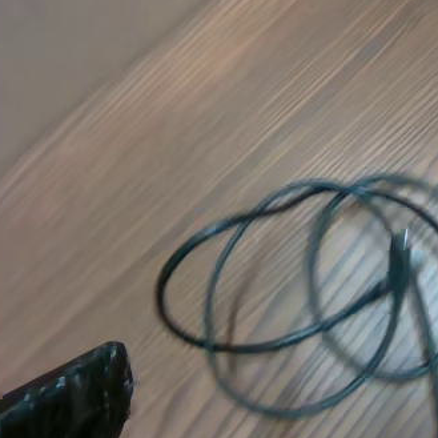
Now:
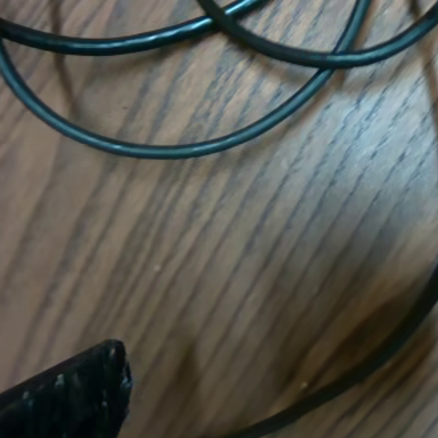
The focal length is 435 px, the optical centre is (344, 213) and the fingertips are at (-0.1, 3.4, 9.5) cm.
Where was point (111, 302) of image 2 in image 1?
out of view
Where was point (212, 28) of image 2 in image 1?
[314, 332]
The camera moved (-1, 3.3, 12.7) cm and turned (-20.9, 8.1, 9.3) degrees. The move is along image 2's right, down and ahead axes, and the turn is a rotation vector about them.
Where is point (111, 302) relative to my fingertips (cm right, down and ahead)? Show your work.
Match in image 1: out of view, so can't triangulate
Estimated depth ≈ 14.1 cm
Right of the camera = (x - centre x) * depth / focal length = (111 - 344) * 14.1 / 435 = -7.6 cm
Down from the camera = (y - centre y) * depth / focal length = (302 - 213) * 14.1 / 435 = 2.9 cm
Offset = (right, down, depth) - fingertips = (-7.6, 2.9, 14.1) - (-0.1, 3.4, 9.5) = (-7.5, -0.5, 4.6) cm
Between the fingers? no
